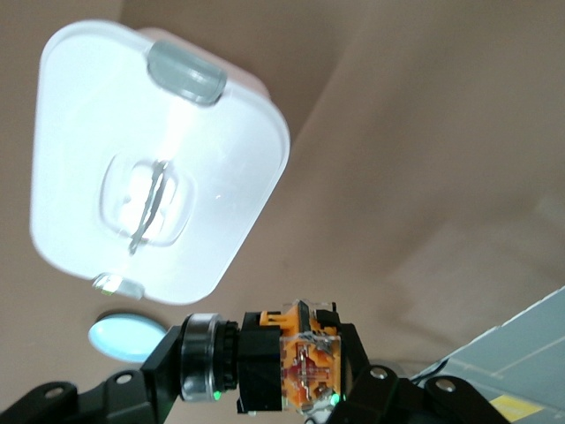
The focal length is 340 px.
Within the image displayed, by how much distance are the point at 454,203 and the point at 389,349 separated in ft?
1.473

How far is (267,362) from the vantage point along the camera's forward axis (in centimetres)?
12.8

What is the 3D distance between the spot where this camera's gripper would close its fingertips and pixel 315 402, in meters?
0.042

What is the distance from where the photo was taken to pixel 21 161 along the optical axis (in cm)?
52.3

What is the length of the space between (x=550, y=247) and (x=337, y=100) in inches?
19.43

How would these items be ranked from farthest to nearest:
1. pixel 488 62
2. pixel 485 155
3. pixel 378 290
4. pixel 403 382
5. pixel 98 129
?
pixel 378 290, pixel 485 155, pixel 488 62, pixel 98 129, pixel 403 382

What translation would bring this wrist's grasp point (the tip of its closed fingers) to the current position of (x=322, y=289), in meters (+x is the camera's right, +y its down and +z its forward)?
(0.089, 0.096, 0.537)

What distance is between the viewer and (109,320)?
76.3 centimetres

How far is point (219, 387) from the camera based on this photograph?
13.3cm

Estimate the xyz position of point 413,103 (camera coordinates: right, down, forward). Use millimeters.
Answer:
(176, -150, 464)

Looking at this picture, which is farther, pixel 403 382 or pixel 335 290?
pixel 335 290

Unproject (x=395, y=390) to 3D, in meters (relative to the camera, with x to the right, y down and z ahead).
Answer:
(0.034, 0.054, 0.103)

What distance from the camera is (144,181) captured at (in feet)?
1.197

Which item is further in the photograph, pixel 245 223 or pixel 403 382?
pixel 245 223

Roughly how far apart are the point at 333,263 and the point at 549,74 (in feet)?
1.409

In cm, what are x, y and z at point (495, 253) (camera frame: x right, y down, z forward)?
(39.4, 7.5, 63.1)

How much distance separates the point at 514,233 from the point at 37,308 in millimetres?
989

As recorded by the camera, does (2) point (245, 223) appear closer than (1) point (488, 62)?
Yes

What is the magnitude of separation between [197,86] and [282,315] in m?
0.231

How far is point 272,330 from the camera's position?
0.134 m

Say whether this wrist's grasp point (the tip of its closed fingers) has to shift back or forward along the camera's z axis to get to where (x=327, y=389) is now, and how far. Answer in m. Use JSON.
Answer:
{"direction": "back", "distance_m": 0.033}

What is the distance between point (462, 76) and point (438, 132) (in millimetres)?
80

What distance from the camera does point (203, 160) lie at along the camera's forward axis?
13.70 inches

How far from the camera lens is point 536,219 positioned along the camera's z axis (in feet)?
1.901

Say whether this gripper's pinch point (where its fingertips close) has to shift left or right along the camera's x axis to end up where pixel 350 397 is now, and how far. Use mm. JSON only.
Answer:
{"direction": "right", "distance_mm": 30}

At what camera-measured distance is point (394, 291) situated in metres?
0.702

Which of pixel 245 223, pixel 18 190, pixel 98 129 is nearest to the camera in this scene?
pixel 98 129
